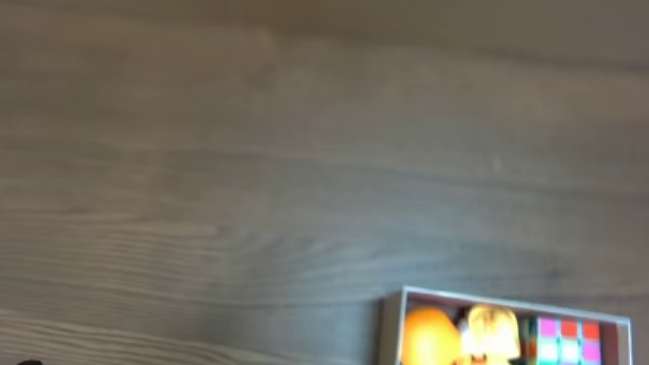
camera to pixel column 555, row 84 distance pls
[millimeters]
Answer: 591 millimeters
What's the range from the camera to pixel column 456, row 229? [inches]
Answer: 20.6 inches
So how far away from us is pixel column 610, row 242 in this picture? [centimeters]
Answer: 53.0 centimeters
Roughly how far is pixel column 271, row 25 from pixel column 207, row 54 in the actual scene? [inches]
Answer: 3.4 inches
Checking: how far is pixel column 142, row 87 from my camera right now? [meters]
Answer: 0.555 meters
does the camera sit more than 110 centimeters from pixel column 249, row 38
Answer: no
